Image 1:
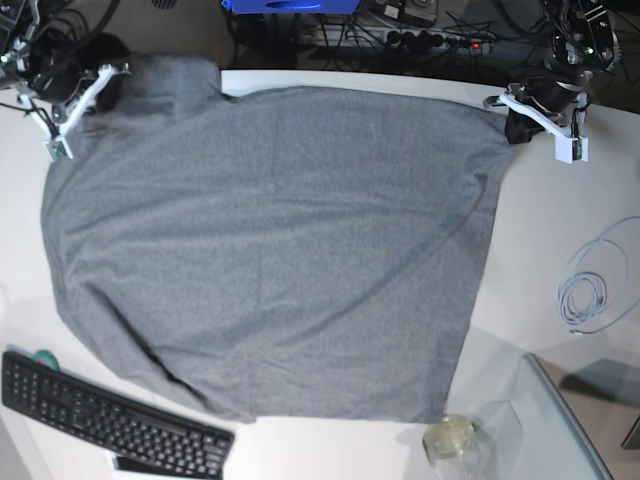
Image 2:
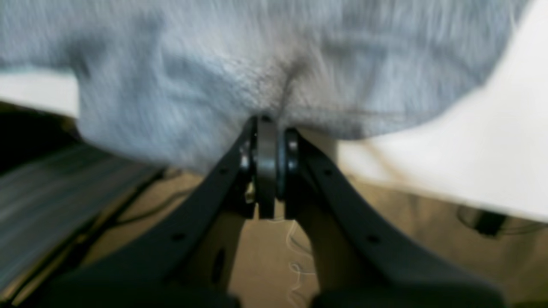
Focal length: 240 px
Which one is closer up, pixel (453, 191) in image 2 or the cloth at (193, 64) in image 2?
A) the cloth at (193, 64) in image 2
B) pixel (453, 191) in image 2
A)
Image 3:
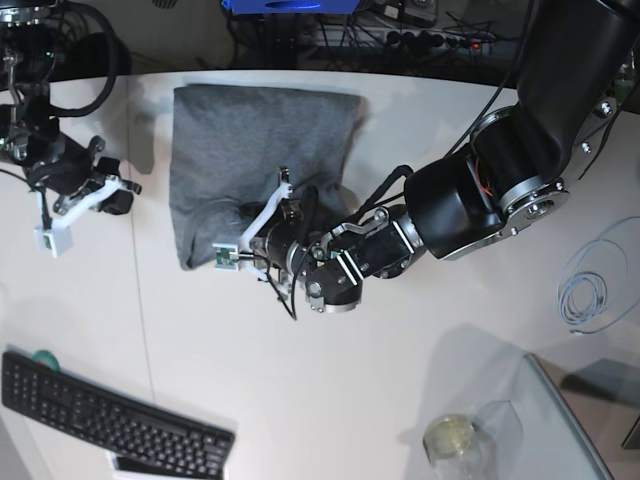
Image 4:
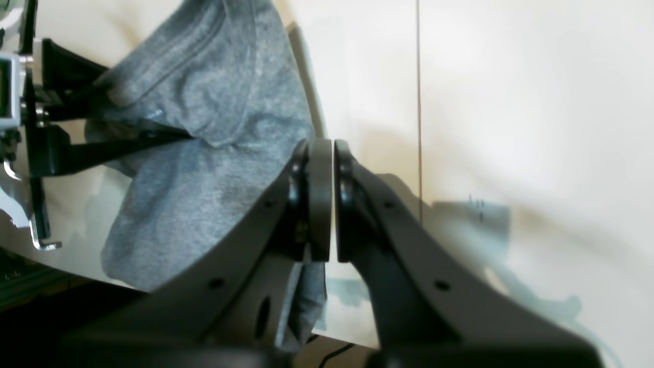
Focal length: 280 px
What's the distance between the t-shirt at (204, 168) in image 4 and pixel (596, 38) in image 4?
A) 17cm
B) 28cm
B)
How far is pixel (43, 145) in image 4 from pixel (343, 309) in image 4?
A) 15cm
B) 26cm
B)
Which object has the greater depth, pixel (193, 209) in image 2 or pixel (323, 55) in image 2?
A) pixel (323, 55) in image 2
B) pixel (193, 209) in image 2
A)
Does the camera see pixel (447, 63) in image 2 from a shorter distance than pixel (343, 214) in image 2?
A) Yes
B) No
B)
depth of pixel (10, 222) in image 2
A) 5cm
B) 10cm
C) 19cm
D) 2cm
C)
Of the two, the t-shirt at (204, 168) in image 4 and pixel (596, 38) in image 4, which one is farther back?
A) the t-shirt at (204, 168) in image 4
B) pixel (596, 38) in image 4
A)
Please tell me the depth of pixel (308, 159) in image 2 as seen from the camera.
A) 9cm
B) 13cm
A)
